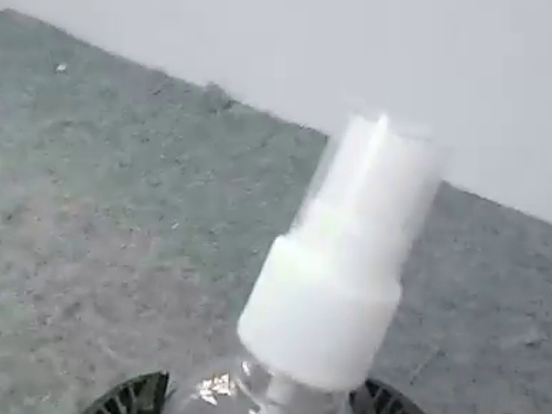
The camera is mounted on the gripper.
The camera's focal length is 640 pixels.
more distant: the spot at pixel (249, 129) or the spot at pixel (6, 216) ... the spot at pixel (249, 129)
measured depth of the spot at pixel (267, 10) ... 0.617 meters
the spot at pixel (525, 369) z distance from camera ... 0.443 meters
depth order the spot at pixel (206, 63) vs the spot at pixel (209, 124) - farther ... the spot at pixel (206, 63)
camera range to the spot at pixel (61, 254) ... 0.457 meters
